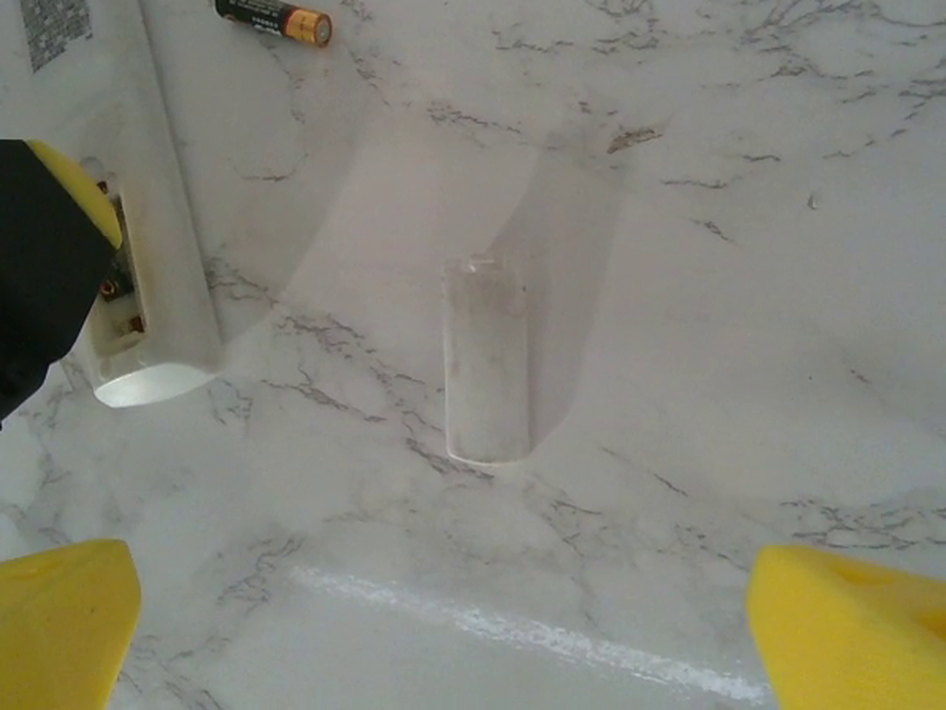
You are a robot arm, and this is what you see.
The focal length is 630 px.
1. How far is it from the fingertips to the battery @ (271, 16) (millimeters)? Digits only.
186
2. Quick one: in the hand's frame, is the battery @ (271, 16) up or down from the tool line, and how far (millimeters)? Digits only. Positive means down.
-82
